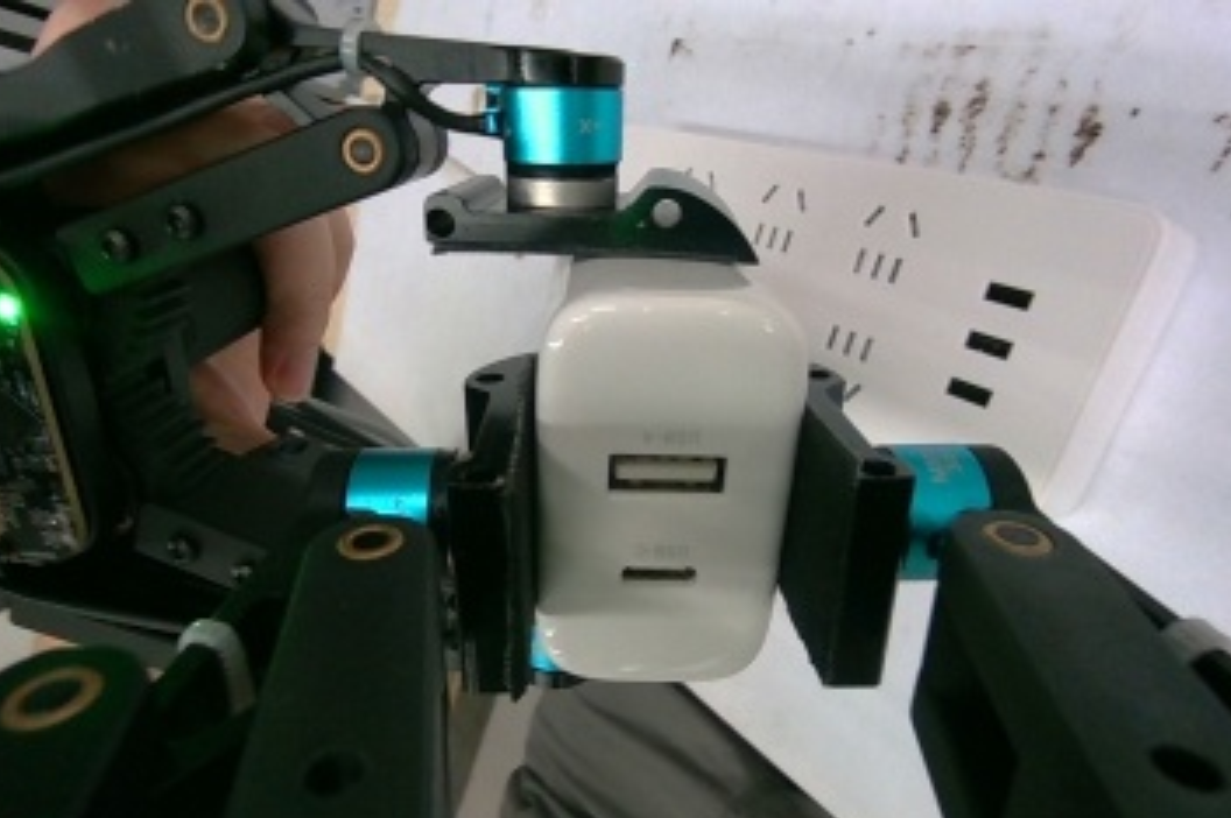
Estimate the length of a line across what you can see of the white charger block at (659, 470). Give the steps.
Real span: about 3.1 cm
Edge pixels: (540, 470), (792, 470)
Apparent span = 792 - 540 = 252 px
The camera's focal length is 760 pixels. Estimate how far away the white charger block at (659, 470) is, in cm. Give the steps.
Depth = focal length * real span / apparent span = 760 * 3.1 / 252 = 9.3 cm
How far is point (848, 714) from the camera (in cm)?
26.7
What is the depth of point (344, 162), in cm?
11.0
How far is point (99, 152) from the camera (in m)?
0.11
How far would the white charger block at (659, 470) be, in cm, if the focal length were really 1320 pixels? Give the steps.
Depth = focal length * real span / apparent span = 1320 * 3.1 / 252 = 16.2 cm
